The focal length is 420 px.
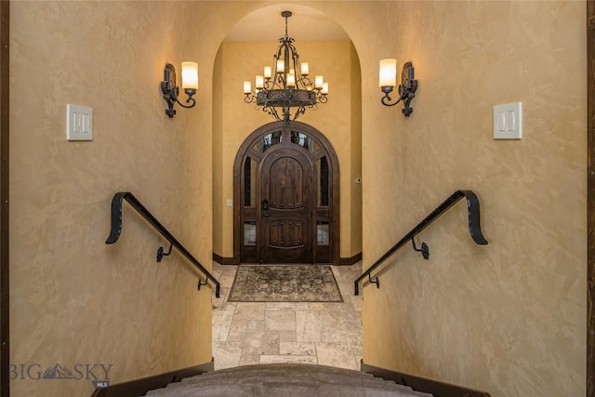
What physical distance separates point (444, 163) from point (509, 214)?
0.51 metres

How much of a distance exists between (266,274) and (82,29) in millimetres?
5151

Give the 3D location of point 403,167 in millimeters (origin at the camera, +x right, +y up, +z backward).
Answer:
(628, 182, -2471)

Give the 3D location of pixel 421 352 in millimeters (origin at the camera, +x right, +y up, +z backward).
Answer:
(648, -805, -2168)

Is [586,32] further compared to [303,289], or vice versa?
[303,289]

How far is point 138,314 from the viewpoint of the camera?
195 cm

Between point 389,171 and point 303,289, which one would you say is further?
point 303,289

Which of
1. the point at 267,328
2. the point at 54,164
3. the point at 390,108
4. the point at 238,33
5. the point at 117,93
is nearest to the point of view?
the point at 54,164

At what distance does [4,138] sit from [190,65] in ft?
4.61

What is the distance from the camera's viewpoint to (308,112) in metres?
6.66

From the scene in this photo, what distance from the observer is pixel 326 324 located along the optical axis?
4.38 meters

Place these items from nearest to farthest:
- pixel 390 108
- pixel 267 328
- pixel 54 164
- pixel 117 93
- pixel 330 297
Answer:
1. pixel 54 164
2. pixel 117 93
3. pixel 390 108
4. pixel 267 328
5. pixel 330 297

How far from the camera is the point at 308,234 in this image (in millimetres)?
6914

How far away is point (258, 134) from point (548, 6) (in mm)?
5642

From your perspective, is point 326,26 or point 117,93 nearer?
point 117,93

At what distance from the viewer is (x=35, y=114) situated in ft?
4.20

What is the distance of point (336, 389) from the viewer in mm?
1746

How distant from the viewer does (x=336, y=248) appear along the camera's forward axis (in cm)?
682

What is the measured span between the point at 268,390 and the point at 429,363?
2.80 feet

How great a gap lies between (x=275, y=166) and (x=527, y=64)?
5.59 meters

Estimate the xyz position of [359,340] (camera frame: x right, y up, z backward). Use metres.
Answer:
(0.60, -1.37, -4.02)

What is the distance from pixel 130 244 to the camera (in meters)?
1.87

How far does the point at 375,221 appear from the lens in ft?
10.3
